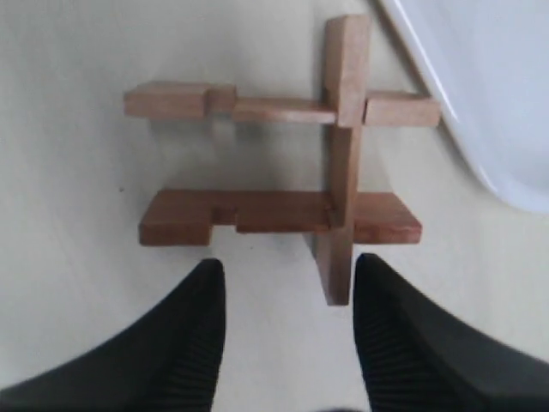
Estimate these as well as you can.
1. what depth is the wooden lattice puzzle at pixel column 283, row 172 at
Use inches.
About 5 inches from the camera.
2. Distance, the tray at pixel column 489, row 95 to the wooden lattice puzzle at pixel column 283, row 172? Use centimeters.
About 6 centimeters apart.
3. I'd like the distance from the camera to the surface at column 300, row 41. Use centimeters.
Estimated at 12 centimeters.
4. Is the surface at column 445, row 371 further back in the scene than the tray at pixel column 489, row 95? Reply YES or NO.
NO.
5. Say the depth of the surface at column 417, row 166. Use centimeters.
13 centimeters from the camera.
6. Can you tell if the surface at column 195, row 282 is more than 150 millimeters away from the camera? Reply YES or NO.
NO.
